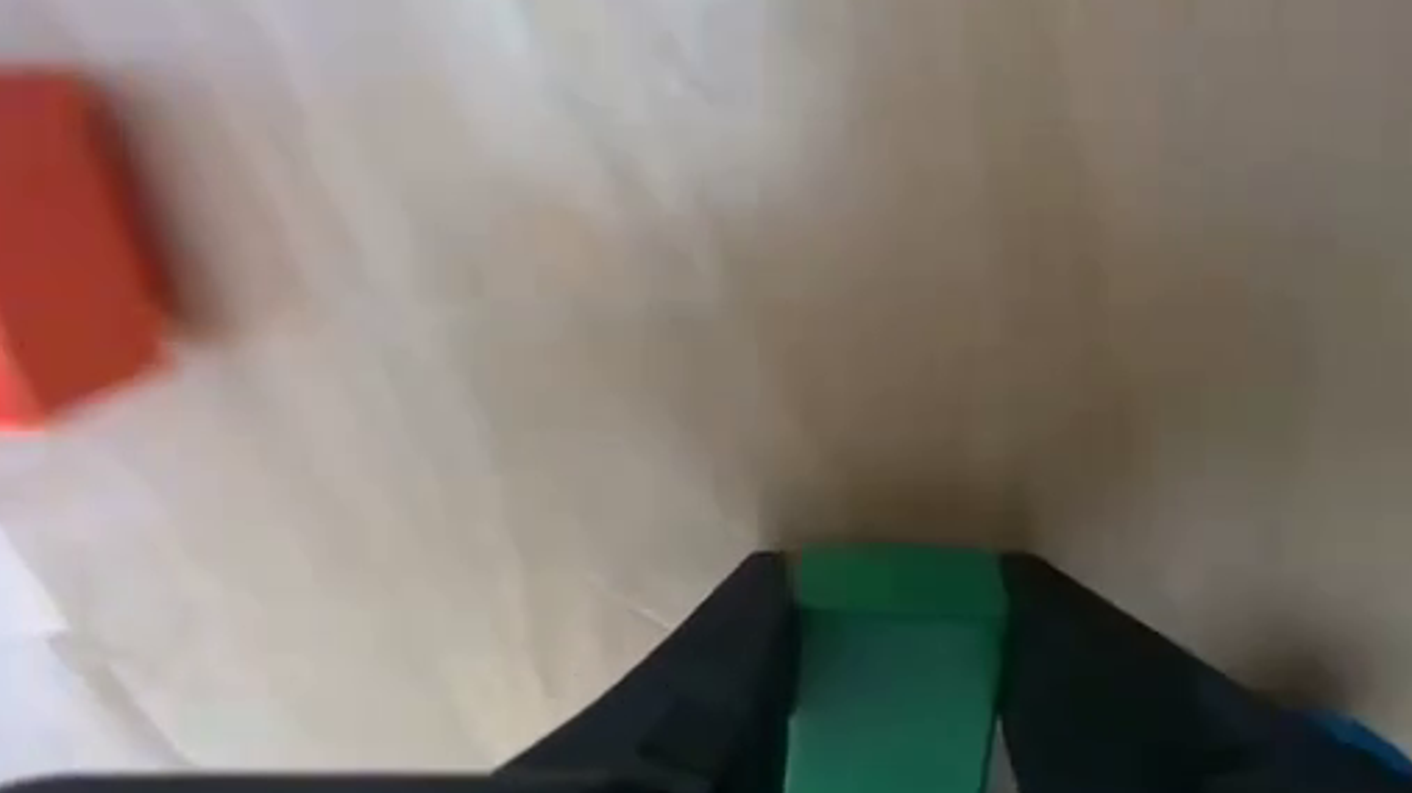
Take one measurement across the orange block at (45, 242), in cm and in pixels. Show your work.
Actual span: about 3.5 cm
Edges: (45, 70), (45, 421)
Span in pixels = 421 - 70 = 351 px
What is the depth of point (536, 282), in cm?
9.9
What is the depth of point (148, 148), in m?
0.10
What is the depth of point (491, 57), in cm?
9.0
